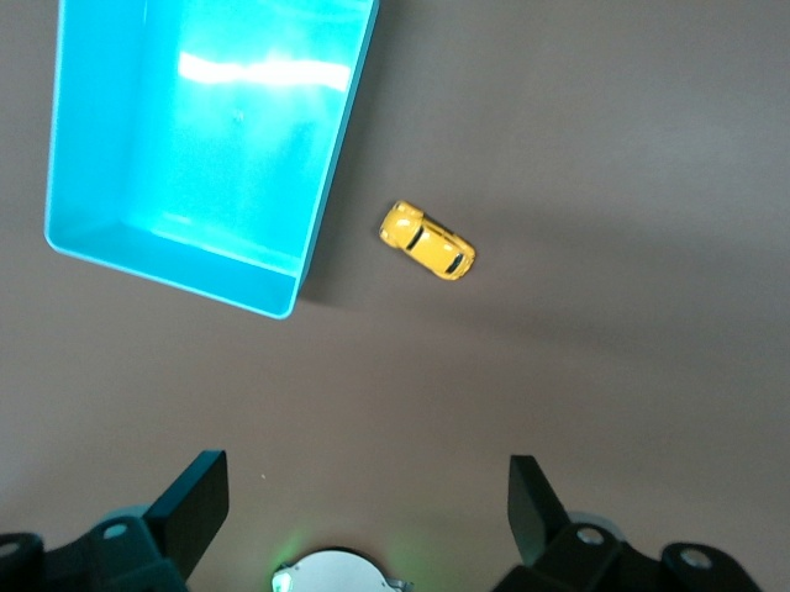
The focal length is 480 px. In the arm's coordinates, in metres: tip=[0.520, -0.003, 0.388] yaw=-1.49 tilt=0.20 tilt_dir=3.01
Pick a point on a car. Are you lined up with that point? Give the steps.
Car: at (428, 241)
Going straight down, the gripper lands at: (403, 260)
Error right in the image ≈ 0.027 m
Error up in the image ≈ 0.026 m
Image right, in the arm's axes = (cos(yaw), sin(yaw)) = (cos(-1.49), sin(-1.49)) = (0.081, -0.997)
Image up, in the arm's axes = (-sin(yaw), cos(yaw)) = (0.997, 0.081)
Move = error right × image right + error up × image up = 0.027 × (0.081, -0.997) + 0.026 × (0.997, 0.081) = (0.028, -0.025) m
New position = tip + move = (0.520, -0.003) + (0.028, -0.025) = (0.548, -0.028) m
Distance to move = √(0.028² + (-0.025)²) = 0.038 m
Lined up (within 0.02 m)? 0.038 ≥ 0.02, so no
